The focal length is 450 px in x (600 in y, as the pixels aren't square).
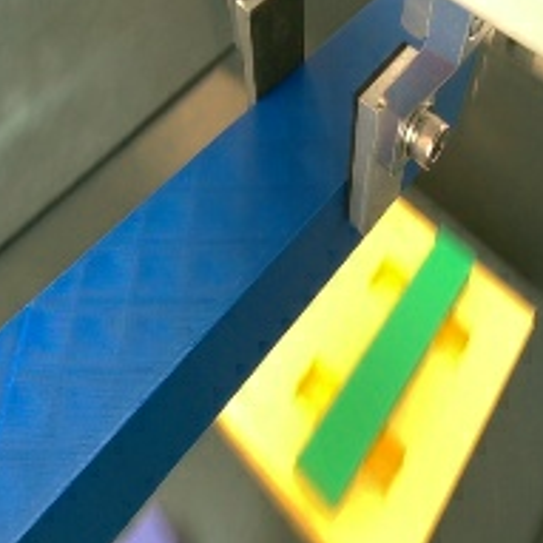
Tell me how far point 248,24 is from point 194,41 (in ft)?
1.675

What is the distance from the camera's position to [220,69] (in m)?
0.604

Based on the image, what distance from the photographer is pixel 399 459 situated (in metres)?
0.340

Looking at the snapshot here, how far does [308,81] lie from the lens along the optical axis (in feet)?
0.467

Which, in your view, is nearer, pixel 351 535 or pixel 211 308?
pixel 211 308

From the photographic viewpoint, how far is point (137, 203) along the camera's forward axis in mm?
520

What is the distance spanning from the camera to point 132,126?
560mm

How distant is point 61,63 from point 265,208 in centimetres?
49.6

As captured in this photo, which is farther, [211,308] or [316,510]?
[316,510]

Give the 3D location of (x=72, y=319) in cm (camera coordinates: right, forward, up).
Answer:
(-4.7, 10.7, -0.8)

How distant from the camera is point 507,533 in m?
0.364

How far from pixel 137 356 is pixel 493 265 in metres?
0.449

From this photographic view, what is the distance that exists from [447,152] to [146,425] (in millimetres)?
424

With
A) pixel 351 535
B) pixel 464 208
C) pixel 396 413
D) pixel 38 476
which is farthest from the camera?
pixel 464 208

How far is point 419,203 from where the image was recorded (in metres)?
0.498

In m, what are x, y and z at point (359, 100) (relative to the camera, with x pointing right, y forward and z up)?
(0.021, 0.104, 0.031)

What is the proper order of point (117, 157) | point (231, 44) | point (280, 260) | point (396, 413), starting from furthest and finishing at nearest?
point (231, 44) > point (117, 157) > point (396, 413) > point (280, 260)

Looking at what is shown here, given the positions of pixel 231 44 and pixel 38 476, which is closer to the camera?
pixel 38 476

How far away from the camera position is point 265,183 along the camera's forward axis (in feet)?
0.408

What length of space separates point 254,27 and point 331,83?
3.2 cm

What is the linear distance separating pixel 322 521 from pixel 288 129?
0.259 m

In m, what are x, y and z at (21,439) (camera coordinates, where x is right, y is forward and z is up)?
(-0.051, 0.094, -0.026)

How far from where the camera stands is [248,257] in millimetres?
114
